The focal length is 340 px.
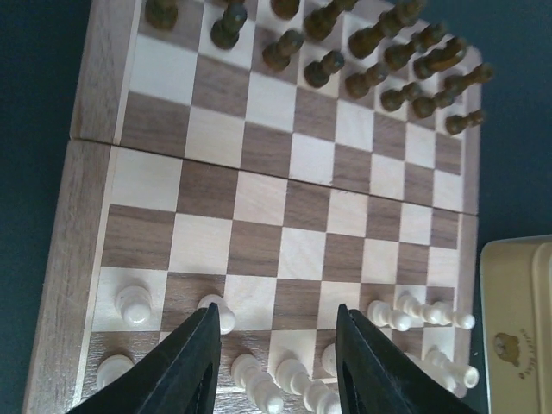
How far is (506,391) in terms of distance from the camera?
0.957 feet

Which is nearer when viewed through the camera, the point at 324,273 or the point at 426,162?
the point at 324,273

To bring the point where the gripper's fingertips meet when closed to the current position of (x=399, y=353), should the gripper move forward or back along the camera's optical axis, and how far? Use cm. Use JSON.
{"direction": "back", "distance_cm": 3.1}

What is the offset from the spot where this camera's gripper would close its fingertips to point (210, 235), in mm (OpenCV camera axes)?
(-36, -20, 83)

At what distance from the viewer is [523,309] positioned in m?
0.277

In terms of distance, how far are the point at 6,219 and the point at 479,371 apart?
376 mm

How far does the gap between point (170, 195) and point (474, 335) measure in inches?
11.61

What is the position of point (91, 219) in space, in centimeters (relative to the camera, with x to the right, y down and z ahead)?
(-8.6, 0.5, 15.5)

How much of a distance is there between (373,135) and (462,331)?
0.169 m

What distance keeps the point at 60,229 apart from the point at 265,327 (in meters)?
0.114

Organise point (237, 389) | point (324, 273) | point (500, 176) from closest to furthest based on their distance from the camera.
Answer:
1. point (237, 389)
2. point (324, 273)
3. point (500, 176)

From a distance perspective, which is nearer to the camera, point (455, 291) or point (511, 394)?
point (455, 291)

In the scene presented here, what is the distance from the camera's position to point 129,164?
0.163 m

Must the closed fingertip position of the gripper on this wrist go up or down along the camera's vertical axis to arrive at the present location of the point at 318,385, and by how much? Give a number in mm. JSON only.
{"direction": "down", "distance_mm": 54}

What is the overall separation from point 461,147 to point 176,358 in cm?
27.7

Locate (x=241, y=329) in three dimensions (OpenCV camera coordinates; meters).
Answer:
(-0.020, 0.065, 0.184)

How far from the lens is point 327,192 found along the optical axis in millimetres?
211

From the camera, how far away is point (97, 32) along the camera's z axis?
0.160 metres

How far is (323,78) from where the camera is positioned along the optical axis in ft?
0.679

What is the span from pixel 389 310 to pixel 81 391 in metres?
0.173

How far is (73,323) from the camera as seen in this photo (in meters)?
0.150

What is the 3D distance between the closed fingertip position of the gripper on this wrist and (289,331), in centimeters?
10.9

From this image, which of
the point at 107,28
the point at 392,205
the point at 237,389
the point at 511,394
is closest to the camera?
the point at 107,28

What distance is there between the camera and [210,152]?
18.0cm

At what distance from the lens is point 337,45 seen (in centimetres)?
22.1

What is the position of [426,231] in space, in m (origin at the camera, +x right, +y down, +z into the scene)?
(0.110, 0.016, 0.248)

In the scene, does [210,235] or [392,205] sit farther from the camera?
[392,205]
